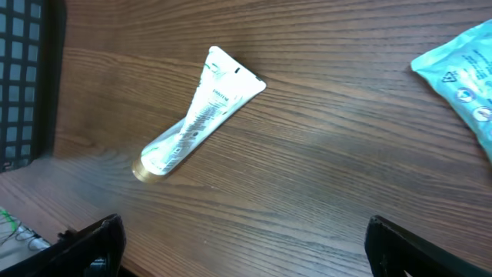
(1) Suppose the tube doesn't move. Would the gripper need to move left to come in line with it? Return a boolean.
Solution: True
(2) Does the teal packet have to shift right or left so it's in the horizontal middle of the photo?
Solution: left
